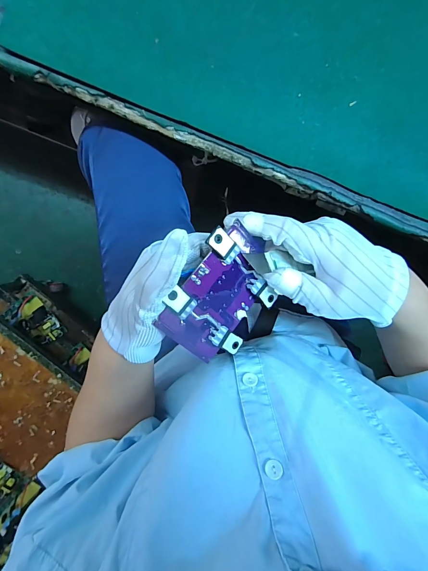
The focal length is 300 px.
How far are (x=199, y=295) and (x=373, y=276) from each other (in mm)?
135

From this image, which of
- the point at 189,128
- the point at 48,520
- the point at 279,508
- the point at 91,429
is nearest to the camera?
the point at 279,508

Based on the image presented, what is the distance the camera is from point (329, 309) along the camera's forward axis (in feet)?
0.773

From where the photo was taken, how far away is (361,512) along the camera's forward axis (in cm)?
18.8

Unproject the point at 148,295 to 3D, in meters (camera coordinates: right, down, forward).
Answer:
(-0.042, 0.007, 0.195)

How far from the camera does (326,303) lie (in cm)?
23.4

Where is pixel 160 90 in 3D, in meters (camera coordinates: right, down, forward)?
(-0.056, -0.204, 0.318)

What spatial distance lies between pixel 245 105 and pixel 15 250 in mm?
976

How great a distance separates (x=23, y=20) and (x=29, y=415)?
2.572ft

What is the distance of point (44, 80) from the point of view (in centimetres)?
32.0

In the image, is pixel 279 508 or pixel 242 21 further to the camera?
pixel 242 21

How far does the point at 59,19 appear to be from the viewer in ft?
0.986

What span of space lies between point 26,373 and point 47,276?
42.0 centimetres

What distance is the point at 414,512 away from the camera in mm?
185

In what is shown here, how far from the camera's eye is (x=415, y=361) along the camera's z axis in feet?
1.029

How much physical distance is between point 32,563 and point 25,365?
0.607 metres

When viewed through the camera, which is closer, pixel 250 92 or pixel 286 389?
pixel 286 389

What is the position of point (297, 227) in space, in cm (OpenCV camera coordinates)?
(6.2, -4.3, 22.4)

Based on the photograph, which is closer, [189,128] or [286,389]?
[286,389]

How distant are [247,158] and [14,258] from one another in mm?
978

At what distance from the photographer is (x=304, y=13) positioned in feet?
1.038

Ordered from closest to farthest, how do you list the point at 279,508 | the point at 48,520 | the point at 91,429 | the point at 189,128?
1. the point at 279,508
2. the point at 48,520
3. the point at 91,429
4. the point at 189,128

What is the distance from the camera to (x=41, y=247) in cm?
102.7
